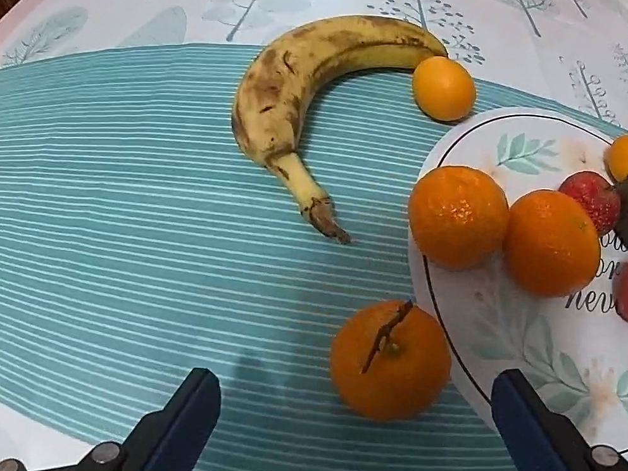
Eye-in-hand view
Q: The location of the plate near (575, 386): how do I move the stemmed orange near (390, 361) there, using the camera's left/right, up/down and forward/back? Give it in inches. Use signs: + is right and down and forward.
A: 3.4, 1.0, 1.3
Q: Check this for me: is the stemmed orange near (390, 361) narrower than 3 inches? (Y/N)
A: Y
